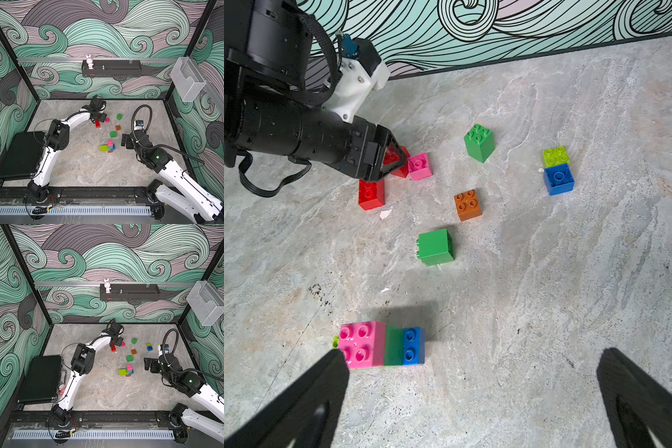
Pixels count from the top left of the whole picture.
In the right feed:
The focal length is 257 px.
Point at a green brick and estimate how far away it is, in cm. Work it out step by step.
Position in the image: (435, 247)
Edges: (417, 251), (452, 244)
Apparent size = sqrt((452 - 417)**2 + (251 - 244)**2) = 36 px
True size ~ 4.6 cm
Depth = focal length * true size / apparent size = 257 * 4.6 / 36 = 32.8 cm
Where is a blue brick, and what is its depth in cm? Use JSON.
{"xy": [560, 179], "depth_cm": 35.7}
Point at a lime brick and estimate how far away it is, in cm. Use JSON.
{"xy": [555, 156], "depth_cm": 37.7}
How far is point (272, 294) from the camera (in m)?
0.368
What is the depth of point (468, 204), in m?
0.365
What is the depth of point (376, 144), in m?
0.324
